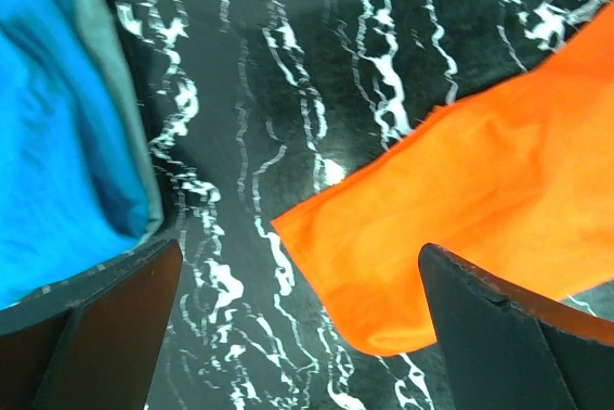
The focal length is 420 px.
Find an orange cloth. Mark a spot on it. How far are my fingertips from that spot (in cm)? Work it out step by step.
Where the fingertips would meet: at (299, 253), depth ≈ 14.9 cm
Orange cloth: at (523, 177), depth ≈ 25.0 cm
Ahead = object depth - fingertip depth = 25.0 - 14.9 = 10.1 cm
Right of the fingertips ≈ 13.2 cm
Down from the fingertips ≈ -3.2 cm
Straight-line distance = √(ahead² + right² + down²) = √(10.1² + 13.2² + (-3.2)²) = 16.9 cm
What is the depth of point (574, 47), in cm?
23.9
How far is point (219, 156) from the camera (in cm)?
32.6
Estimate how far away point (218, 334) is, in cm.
36.5
